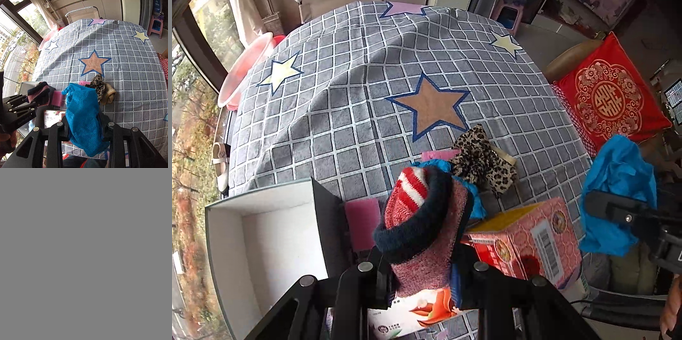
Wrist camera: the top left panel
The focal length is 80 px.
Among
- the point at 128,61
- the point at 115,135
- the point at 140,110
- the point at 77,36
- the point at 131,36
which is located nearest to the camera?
the point at 115,135

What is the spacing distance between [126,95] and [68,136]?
27.1cm

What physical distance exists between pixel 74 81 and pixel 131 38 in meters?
0.396

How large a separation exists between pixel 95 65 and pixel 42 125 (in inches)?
14.22

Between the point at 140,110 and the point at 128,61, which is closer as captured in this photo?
the point at 140,110

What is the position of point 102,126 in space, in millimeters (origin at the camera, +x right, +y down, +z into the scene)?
(19, 44, 73)

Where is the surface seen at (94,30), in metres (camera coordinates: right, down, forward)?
(0.057, -0.311, 0.382)

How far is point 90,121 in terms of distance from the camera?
0.080 m

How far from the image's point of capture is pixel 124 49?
1.086 feet

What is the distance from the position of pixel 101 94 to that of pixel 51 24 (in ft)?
4.799

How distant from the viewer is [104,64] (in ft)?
1.113

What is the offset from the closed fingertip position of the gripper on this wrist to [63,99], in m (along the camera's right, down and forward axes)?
(-0.098, 0.024, 0.220)

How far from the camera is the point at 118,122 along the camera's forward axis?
0.248m

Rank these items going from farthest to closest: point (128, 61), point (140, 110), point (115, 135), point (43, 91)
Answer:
point (128, 61), point (140, 110), point (43, 91), point (115, 135)

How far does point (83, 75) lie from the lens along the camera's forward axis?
0.355 metres

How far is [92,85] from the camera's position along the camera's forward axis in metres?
0.282

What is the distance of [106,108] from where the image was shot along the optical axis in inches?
11.06

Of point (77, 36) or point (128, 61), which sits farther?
point (77, 36)

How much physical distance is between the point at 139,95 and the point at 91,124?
0.884ft

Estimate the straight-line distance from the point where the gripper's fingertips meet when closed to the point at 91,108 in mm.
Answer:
41

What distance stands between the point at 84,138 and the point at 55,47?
0.554 meters

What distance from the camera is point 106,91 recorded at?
0.889 ft

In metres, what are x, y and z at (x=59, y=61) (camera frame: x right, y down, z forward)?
(-0.139, -0.124, 0.421)

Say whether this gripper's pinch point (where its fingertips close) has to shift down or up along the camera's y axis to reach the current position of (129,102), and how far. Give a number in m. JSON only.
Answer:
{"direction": "down", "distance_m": 0.025}

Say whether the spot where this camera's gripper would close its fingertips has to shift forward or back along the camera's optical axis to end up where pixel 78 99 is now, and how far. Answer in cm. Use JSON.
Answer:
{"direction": "back", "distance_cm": 3.8}

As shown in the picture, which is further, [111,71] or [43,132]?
[111,71]

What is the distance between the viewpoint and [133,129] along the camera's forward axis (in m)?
0.059
